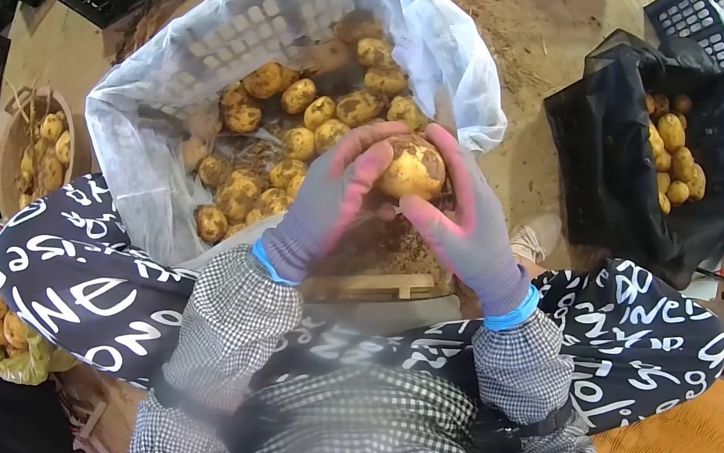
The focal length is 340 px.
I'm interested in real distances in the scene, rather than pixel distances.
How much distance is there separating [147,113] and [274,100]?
266 mm

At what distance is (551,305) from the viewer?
45.0 centimetres

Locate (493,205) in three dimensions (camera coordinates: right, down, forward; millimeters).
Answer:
(114, -18, 282)

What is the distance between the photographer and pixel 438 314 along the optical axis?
1.671 feet

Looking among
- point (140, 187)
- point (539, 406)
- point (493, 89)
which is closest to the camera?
point (539, 406)

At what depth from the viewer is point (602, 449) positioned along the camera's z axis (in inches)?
20.22

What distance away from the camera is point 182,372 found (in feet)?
0.857

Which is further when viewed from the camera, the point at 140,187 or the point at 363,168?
the point at 140,187

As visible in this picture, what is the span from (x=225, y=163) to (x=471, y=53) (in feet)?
1.538

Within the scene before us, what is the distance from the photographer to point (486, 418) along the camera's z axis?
0.305 metres

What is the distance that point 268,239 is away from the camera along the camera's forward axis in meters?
0.283

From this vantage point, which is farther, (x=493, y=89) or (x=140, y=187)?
(x=140, y=187)

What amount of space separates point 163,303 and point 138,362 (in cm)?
7.0

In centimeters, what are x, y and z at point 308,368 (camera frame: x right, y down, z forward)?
(-5.9, 15.7, 35.4)

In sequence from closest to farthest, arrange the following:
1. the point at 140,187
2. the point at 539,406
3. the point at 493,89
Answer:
the point at 539,406 < the point at 493,89 < the point at 140,187

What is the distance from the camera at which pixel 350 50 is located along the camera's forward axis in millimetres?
577

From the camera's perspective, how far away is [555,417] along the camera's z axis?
277 mm

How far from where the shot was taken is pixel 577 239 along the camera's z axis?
67.7 cm

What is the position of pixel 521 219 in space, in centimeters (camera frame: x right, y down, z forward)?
(34.1, -1.4, 67.7)

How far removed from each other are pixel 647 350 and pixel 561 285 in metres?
0.192

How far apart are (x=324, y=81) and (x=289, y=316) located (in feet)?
1.595

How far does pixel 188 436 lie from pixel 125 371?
105mm
